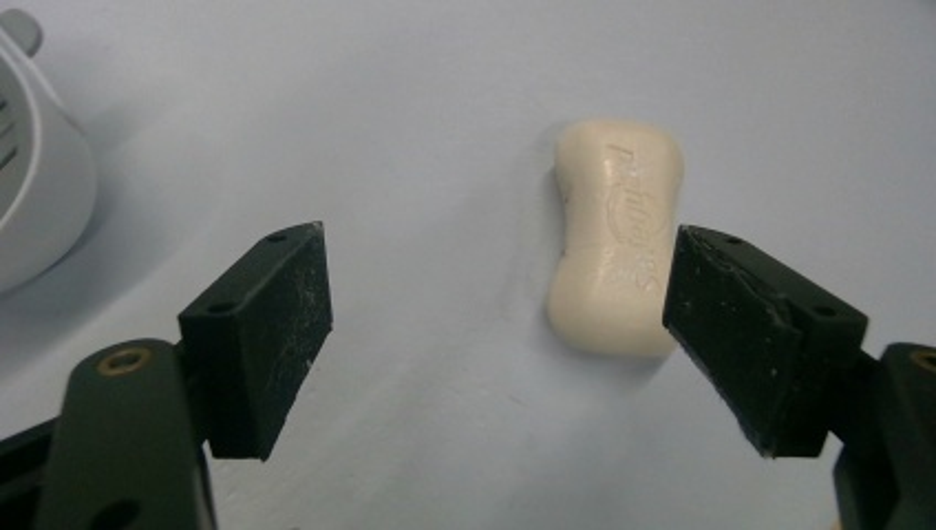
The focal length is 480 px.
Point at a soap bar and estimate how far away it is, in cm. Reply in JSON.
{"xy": [619, 157], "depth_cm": 17.6}
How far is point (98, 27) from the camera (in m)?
0.215
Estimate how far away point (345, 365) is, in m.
0.177
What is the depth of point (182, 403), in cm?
6.2
